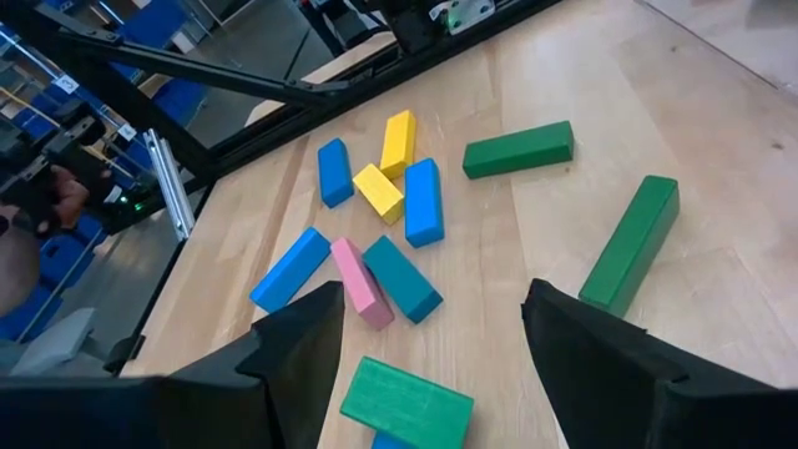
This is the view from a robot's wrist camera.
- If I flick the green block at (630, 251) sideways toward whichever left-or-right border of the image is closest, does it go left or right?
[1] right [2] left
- 1
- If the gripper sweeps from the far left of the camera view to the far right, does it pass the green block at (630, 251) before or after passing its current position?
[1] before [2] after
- 2
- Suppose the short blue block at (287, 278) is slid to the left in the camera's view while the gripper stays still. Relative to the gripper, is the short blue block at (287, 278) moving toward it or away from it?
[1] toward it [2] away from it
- 2
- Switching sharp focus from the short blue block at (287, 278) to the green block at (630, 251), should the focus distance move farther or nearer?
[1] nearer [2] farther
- 1
